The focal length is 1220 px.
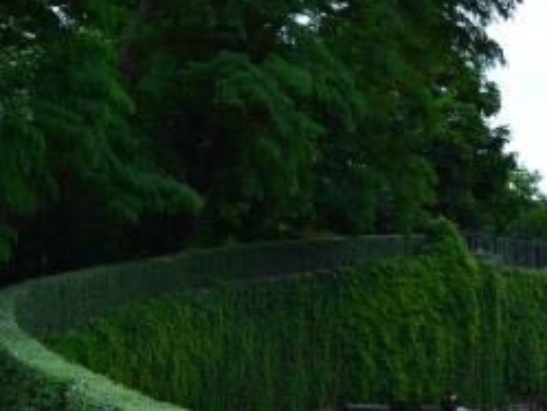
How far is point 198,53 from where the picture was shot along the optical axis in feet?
76.2

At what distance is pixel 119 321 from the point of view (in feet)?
74.8

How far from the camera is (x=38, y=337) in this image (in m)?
20.3

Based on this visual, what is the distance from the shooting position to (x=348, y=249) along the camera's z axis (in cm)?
2886

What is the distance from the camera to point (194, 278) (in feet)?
82.0

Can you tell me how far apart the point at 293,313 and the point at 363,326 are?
7.22ft

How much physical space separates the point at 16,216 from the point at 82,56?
16.3 feet

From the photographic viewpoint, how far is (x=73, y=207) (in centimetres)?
2557

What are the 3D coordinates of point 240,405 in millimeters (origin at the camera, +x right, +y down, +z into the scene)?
(-684, 4172, 25534)

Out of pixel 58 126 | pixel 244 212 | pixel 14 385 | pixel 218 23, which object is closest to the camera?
pixel 14 385

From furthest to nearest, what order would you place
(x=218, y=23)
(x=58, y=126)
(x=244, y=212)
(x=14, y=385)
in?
(x=244, y=212) → (x=218, y=23) → (x=58, y=126) → (x=14, y=385)

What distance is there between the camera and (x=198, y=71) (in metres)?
21.8

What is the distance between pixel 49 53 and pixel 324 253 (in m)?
10.3

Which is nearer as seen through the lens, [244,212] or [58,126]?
[58,126]

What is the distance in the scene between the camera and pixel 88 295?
72.5 ft

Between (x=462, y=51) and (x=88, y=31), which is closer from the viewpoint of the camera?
(x=88, y=31)

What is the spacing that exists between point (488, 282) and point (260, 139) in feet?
38.2

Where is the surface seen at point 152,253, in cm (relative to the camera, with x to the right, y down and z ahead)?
(-276, 112, 2859)

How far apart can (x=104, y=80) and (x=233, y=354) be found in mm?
7942

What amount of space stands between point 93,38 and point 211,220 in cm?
1056

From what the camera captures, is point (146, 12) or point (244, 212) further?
point (244, 212)

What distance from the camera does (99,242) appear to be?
1103 inches

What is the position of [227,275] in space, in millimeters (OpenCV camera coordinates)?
(-957, 1480, 25832)
